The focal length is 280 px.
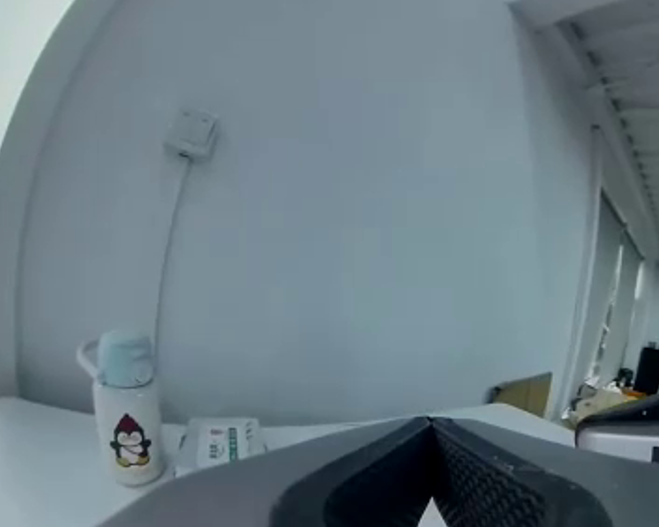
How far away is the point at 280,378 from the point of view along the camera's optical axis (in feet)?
1.990

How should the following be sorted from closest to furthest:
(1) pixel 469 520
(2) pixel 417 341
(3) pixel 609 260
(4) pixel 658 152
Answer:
(1) pixel 469 520 < (2) pixel 417 341 < (4) pixel 658 152 < (3) pixel 609 260

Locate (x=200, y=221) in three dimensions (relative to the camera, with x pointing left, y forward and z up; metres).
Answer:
(0.246, 0.548, 0.080)

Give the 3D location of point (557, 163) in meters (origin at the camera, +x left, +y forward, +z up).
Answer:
(-1.065, 1.038, 0.528)

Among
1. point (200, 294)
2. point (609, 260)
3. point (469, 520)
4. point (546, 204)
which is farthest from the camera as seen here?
point (609, 260)

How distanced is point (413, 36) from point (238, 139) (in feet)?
1.938

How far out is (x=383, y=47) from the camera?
2.153 feet

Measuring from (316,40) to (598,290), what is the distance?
2.978 m

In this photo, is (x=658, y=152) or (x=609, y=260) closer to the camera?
(x=658, y=152)

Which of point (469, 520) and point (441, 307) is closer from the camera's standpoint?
point (469, 520)

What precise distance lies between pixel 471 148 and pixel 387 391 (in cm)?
79.0

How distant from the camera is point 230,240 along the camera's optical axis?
22.38 inches

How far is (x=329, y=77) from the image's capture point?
24.15 inches

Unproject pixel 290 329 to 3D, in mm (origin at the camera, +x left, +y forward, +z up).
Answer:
(87, 614, -140)

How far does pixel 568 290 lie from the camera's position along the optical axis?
1140mm

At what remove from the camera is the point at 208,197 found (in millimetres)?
550

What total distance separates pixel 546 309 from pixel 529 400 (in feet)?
1.506

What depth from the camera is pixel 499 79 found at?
0.837 meters

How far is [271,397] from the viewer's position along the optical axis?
1.962ft

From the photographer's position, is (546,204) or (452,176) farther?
(546,204)

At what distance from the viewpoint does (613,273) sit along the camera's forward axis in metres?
2.079

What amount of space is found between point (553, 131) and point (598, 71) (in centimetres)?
79.3

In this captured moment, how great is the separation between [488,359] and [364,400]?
20.56 inches
